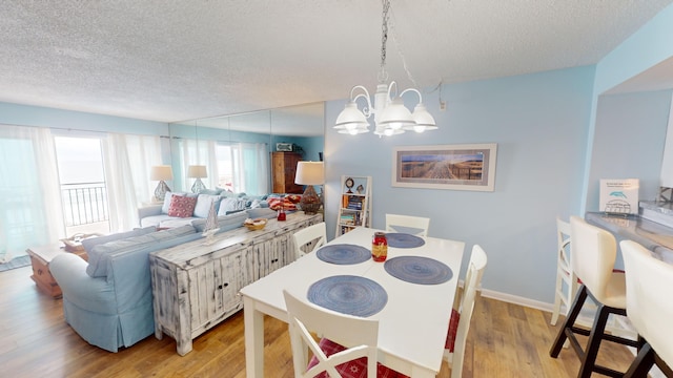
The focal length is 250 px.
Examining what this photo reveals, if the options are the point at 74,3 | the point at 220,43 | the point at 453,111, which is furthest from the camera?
the point at 453,111

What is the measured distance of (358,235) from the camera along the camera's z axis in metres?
2.21

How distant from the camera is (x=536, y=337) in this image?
78.8 inches

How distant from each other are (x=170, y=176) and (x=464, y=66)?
507 centimetres

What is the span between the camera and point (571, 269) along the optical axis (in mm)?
1776

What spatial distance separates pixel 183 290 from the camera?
1793 millimetres

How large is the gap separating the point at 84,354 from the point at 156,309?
52 cm

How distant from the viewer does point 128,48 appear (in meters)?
1.81

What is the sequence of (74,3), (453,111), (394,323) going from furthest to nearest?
(453,111) > (74,3) > (394,323)

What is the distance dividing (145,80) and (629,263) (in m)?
3.75

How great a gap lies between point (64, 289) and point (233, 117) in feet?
9.91

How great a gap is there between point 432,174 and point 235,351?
2.45m

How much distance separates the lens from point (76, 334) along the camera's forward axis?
6.66 feet

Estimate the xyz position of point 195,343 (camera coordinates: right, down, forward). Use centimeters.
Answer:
(-111, 121, 194)

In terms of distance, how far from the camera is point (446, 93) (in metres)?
2.61

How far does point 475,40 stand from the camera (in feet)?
5.48

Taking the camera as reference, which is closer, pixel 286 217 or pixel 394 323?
pixel 394 323

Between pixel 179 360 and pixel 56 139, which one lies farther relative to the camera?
pixel 56 139

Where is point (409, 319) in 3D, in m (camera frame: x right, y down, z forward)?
(0.31, 0.56, 1.05)

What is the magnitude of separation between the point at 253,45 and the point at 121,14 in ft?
2.37

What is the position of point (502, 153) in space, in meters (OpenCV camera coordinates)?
(1.62, -0.34, 2.43)

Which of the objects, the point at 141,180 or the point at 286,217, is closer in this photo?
the point at 286,217

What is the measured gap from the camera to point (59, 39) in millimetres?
1659
